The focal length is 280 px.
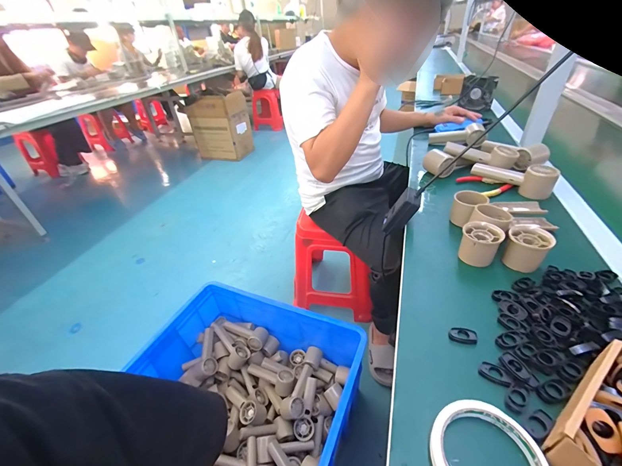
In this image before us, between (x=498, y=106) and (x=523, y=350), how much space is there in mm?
1099

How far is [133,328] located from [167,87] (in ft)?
5.88

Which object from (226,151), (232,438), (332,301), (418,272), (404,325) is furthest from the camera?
(226,151)

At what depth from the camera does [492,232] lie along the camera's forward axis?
0.45 m

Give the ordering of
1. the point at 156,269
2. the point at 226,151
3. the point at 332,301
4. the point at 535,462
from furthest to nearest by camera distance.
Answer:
the point at 226,151, the point at 156,269, the point at 332,301, the point at 535,462

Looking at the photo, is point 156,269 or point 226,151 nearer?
point 156,269

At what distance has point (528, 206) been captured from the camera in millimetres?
516

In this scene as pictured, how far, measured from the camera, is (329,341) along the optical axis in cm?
94.2

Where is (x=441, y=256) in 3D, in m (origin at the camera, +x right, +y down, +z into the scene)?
(0.228, 0.040, 0.486)

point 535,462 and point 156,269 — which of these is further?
point 156,269

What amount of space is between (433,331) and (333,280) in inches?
43.09

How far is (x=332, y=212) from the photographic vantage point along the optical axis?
88.6 cm

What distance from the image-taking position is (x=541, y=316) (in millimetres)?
347

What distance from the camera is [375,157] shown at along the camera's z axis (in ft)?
2.94

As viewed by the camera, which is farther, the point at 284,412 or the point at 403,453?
the point at 284,412

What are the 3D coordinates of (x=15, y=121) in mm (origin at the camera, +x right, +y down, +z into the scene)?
(-1477, -559, 1396)

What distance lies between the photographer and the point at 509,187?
2.036 feet

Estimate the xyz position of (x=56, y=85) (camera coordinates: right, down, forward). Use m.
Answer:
(-1.862, -1.083, 2.043)

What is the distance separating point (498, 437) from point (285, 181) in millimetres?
2006

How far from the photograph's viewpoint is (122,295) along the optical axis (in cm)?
139.1

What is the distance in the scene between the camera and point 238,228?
1.68 metres

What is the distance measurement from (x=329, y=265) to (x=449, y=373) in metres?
1.14

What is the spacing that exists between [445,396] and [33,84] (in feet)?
9.70
